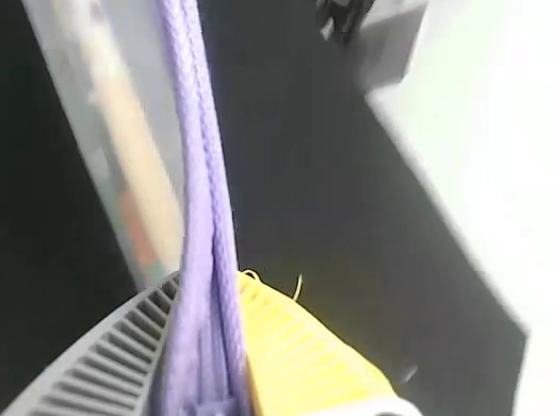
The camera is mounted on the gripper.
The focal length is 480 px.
Tell me the distance from the viewpoint to the spot at pixel [47, 274]. Report lengths in cm.
Answer: 24.5 centimetres
Of the spot at pixel [60, 320] and the spot at pixel [80, 409], which lies nearer to the camera?
Answer: The spot at pixel [80, 409]
How far back from the lens is the spot at pixel [23, 270]? Report lengths in cm.
Answer: 23.8 centimetres
For this image, determine the depth of the spot at pixel [134, 364]. Report lengths in cm.
Answer: 10.5 centimetres
